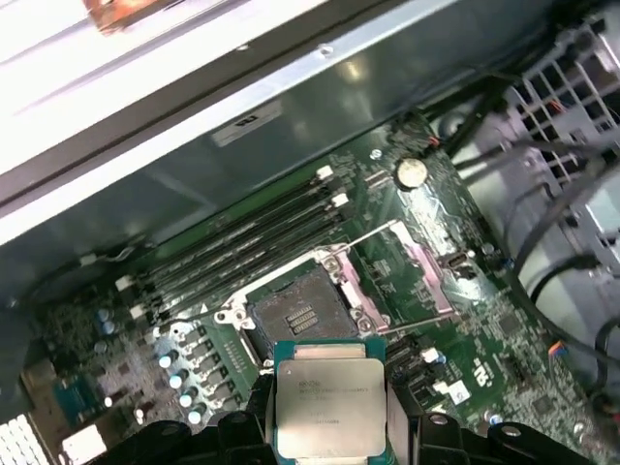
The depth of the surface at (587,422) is 25.8 cm.
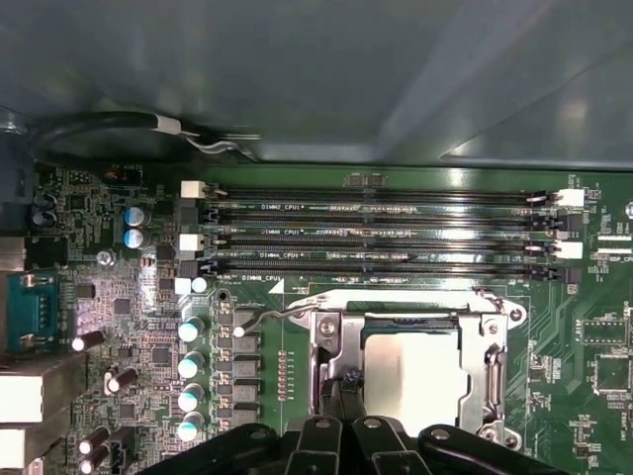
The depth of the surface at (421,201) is 16.6 cm.
